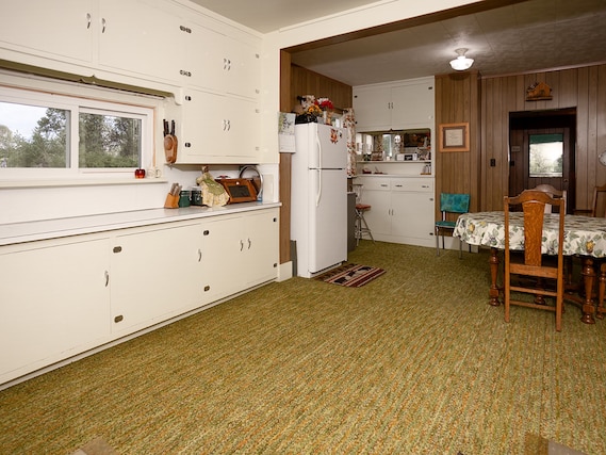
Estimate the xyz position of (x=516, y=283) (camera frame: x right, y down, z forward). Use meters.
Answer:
(2.21, 0.59, 4.24)

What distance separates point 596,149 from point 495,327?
4252 mm

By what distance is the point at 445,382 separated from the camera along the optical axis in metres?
2.41

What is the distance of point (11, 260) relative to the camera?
225 centimetres

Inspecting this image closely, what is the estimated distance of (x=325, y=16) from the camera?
3966 mm

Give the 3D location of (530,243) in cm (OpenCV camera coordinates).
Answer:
(178, 13, 319)

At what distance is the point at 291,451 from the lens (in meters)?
1.81

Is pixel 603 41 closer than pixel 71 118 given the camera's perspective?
No

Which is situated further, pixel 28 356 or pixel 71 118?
pixel 71 118

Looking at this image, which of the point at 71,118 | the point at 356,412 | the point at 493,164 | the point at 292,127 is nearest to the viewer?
the point at 356,412

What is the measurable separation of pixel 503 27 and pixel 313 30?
207cm

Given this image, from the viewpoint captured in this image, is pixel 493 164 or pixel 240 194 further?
pixel 493 164

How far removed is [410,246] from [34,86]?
5.51 meters

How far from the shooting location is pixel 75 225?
8.76 feet

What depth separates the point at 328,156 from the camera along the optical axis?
484 cm

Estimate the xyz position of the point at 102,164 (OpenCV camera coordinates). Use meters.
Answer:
(-1.68, -0.53, 3.38)

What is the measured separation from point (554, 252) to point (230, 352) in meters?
2.60

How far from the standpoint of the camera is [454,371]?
2.54 metres

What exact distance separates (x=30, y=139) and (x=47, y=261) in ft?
3.52

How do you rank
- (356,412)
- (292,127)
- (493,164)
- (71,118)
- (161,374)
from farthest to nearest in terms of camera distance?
(493,164), (292,127), (71,118), (161,374), (356,412)

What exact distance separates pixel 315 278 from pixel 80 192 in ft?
8.56

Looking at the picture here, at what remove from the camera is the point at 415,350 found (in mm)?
2855

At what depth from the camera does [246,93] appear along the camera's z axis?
4271mm
